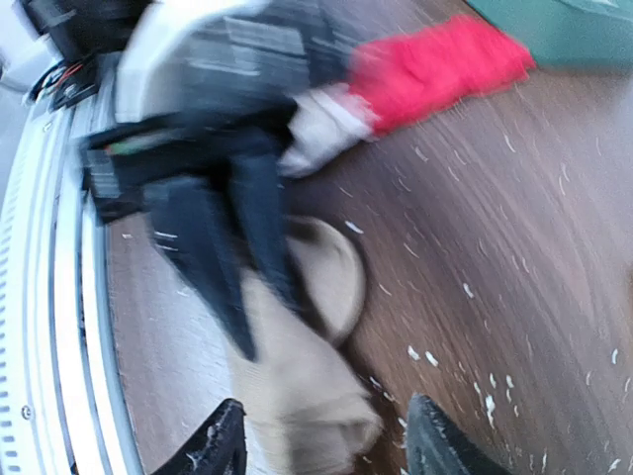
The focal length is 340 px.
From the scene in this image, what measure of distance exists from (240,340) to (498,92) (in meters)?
0.26

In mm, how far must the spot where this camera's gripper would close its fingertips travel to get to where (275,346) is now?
41

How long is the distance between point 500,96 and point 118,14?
266 millimetres

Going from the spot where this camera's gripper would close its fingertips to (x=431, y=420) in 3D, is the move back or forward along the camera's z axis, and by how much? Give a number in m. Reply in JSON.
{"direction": "back", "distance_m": 0.017}

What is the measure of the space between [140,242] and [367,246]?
0.464 feet

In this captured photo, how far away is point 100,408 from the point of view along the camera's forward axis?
0.492 ft

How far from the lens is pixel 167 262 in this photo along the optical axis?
187 millimetres

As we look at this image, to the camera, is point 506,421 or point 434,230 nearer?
point 506,421

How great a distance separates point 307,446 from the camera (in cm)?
11.9

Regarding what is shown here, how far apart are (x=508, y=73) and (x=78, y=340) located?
0.38 m

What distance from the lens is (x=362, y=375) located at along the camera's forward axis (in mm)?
153

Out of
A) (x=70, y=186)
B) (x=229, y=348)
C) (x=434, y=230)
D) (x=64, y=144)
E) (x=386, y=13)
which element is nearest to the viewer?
(x=229, y=348)

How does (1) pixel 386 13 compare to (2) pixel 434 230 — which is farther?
(1) pixel 386 13

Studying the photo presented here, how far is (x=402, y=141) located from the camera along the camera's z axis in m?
0.21

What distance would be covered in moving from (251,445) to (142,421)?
2.51 inches

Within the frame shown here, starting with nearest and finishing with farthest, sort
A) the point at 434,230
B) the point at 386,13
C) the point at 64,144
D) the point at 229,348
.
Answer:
1. the point at 229,348
2. the point at 434,230
3. the point at 64,144
4. the point at 386,13

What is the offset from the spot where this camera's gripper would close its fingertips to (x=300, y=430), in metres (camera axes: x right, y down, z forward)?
(-0.010, 0.024, 0.028)

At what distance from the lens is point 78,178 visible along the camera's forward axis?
226mm

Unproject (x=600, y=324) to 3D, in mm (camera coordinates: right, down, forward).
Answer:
(168, 53, 149)

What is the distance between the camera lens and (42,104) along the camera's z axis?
11.37 inches

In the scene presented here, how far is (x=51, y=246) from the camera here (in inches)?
7.91

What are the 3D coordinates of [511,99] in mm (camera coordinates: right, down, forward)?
(156, -111, 229)

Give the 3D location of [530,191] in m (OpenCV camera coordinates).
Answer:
(0.138, -0.029, 0.191)

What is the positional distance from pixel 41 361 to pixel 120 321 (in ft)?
0.25

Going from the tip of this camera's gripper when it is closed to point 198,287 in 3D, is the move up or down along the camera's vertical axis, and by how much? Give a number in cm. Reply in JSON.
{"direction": "up", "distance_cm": 3.5}

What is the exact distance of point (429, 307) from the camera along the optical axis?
166 millimetres

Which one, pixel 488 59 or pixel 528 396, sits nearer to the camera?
pixel 528 396
